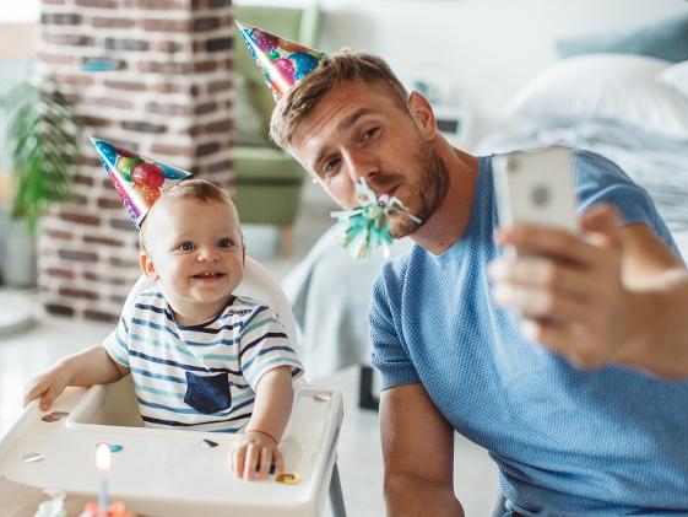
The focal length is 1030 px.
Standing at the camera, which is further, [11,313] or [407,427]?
[11,313]

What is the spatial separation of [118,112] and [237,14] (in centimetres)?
173

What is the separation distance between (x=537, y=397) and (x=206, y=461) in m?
0.47

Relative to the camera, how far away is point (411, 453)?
162 centimetres

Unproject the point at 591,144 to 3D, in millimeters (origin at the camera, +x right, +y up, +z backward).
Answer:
(991, 456, -4141)

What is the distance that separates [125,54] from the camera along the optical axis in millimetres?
3851

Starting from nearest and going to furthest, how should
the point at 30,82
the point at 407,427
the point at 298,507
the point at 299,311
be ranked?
1. the point at 298,507
2. the point at 407,427
3. the point at 299,311
4. the point at 30,82

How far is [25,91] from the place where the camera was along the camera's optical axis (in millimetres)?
3906

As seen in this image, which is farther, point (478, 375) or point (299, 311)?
point (299, 311)

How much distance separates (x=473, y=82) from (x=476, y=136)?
285mm

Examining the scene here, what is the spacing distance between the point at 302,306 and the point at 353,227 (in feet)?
5.85

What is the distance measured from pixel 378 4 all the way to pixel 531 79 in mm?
917

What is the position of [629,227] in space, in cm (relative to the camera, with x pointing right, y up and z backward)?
(34, 4, -123)

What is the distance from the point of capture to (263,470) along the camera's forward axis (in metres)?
1.40

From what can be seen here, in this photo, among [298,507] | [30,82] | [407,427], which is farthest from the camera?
[30,82]

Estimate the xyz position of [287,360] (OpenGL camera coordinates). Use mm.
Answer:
(-92, -167, -1683)

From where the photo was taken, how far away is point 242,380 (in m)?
1.72

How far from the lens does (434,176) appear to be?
1.49 meters

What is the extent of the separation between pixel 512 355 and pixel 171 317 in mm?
645

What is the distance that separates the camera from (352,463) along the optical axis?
296 cm

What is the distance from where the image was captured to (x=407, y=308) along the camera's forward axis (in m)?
1.58

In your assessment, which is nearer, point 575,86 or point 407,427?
point 407,427

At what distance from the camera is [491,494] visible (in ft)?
9.18
